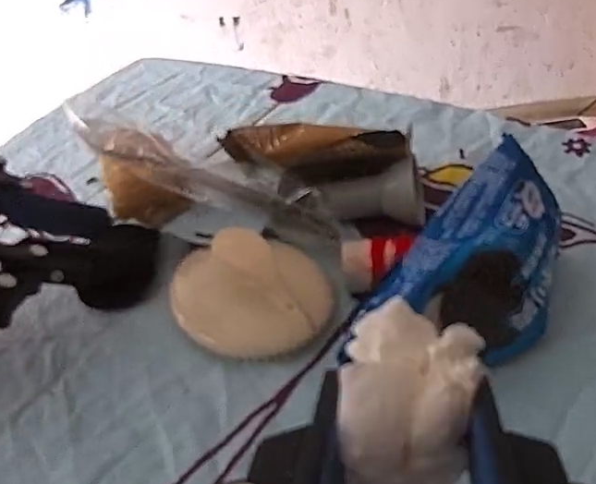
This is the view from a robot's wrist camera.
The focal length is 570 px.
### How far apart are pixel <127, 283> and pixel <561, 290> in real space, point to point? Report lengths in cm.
The direct distance between pixel <127, 283> and pixel <561, 290> works out to 19.0 centimetres.

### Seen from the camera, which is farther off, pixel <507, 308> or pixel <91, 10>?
Measured from the camera, the farther of pixel <507, 308> and pixel <91, 10> is pixel <91, 10>.

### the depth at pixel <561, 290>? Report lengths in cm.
Relative to the camera, pixel <561, 290> sits at a depth of 21.5 centimetres.

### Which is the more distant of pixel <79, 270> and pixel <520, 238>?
Of pixel <79, 270> and pixel <520, 238>, the one sitting further away is pixel <79, 270>.

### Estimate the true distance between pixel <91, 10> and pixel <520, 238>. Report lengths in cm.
Going straight from pixel <91, 10> to pixel <520, 238> covers 147.6 centimetres.

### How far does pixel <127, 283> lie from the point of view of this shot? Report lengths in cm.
From the lens, pixel <127, 283> is about 25.5 centimetres away.

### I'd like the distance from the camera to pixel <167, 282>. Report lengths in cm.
The camera sees pixel <167, 282> at a depth of 25.7 centimetres.

